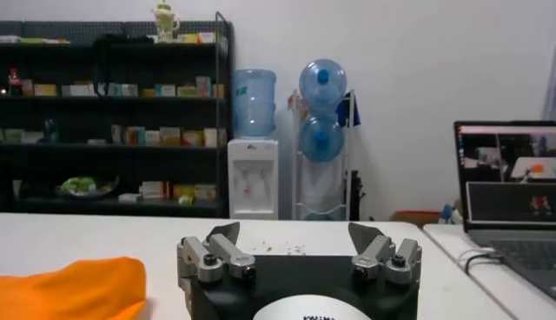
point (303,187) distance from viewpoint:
204.1cm
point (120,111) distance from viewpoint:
203.8cm
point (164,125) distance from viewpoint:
204.6cm
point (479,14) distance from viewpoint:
180.5cm
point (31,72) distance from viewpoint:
197.2cm
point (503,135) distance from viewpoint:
63.2cm
